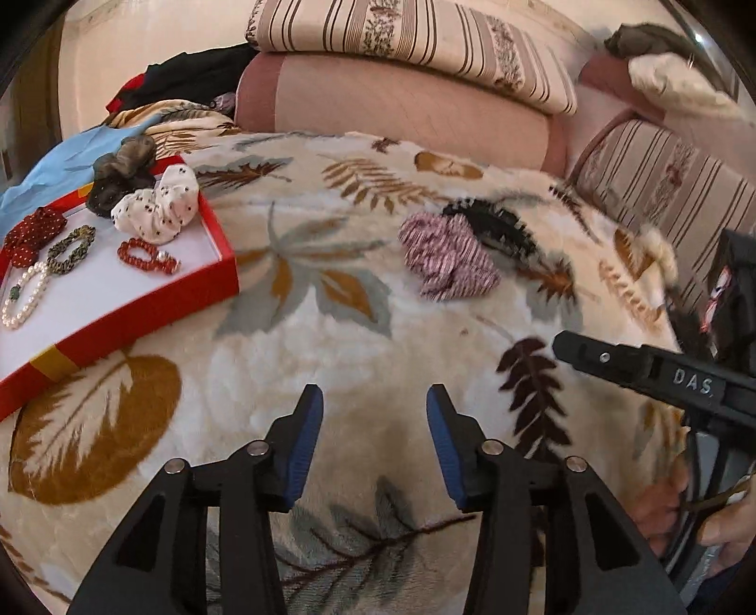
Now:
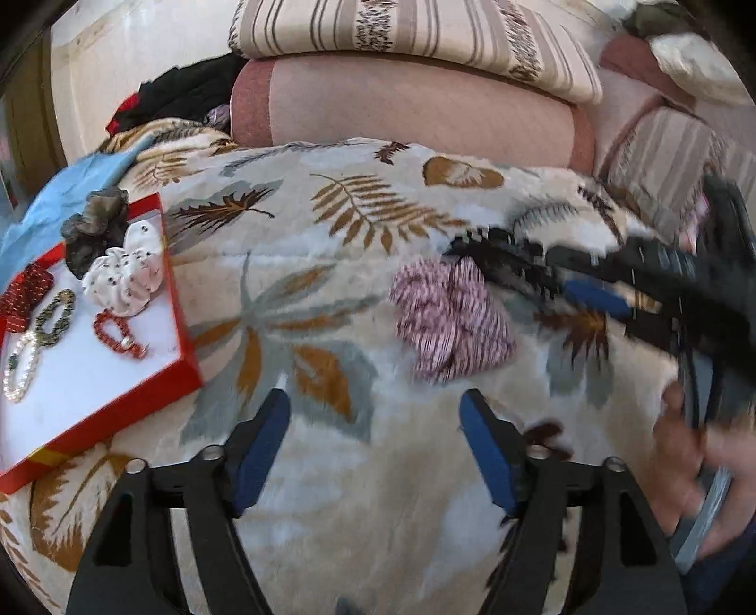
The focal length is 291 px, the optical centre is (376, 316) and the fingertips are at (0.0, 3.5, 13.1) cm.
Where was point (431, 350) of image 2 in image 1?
[436, 270]
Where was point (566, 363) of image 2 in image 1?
[542, 302]
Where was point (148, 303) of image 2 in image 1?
[178, 234]
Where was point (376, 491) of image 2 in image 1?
[401, 373]
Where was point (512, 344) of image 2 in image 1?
[498, 277]
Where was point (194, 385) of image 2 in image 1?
[231, 291]
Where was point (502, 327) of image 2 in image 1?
[490, 263]
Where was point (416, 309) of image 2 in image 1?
[422, 242]
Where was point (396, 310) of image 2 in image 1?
[402, 248]
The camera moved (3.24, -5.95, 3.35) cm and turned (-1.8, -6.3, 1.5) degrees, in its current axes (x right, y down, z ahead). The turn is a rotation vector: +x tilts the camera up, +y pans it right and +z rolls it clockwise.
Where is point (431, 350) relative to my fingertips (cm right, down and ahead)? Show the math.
Same point in image 1: (436, 270)
Lens distortion: small
Corrected for the turn = (436, 270) rotated by (1.8, 6.3, -1.5) degrees = (469, 257)
Disparity in y = 257 − 350 = -93 px
Pixels from centre = 257 − 316 = -59 px
Depth = (focal length × move down − pixels from centre × move ahead) ÷ disparity = (291 × (-5.95) − (-59) × 3.35) ÷ (-93) = (-1731.45 − (-197.65)) ÷ (-93) = -1533.8 ÷ (-93) = 16.5 cm
Right of the camera = (x − centre x) × depth ÷ focal length = (431 − 376) × 16.5 ÷ 291 = 3.1 cm
Down from the camera = (y − centre y) × depth ÷ focal length = (350 − 316) × 16.5 ÷ 291 = 1.9 cm
Offset = (right, down, depth) − fingertips = (3.1, 1.9, 16.5) − (0.0, 3.5, 13.1) = (3.1, -1.6, 3.4) cm
Between the fingers? no
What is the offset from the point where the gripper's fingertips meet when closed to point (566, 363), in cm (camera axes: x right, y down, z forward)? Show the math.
Same point in image 1: (542, 302)
Lens distortion: too large to triangulate
Depth by eye ≈ 18.4 cm
Right of the camera ≈ 14.4 cm
Down from the camera ≈ 3.5 cm
Offset = (right, down, depth) − fingertips = (14.4, 3.5, 18.4) − (0.0, 3.5, 13.1) = (14.4, 0.0, 5.3) cm
Between the fingers? no
